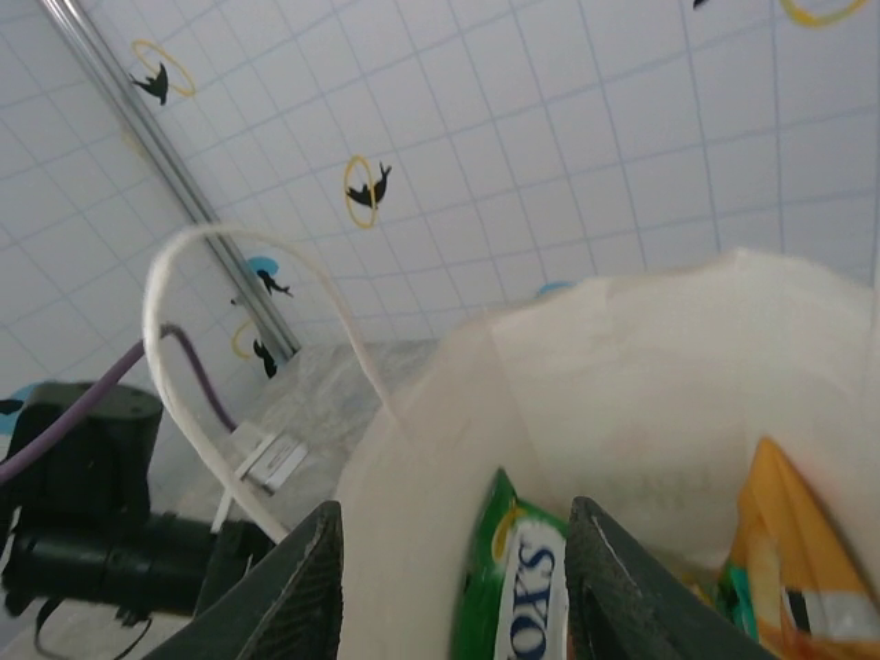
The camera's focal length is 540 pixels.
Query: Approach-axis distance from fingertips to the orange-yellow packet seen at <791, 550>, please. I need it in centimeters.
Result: 9
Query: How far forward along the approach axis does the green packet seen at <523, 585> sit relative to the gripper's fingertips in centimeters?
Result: 11
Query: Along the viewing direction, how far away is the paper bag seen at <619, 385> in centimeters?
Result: 27
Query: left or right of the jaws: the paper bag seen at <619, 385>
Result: right
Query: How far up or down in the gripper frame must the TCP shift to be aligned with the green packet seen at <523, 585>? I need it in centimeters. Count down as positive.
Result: 15
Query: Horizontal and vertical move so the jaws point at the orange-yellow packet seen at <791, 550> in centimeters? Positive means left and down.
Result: -14, 11
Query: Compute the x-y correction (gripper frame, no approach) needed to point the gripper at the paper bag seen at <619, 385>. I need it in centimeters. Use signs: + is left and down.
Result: -8, 7
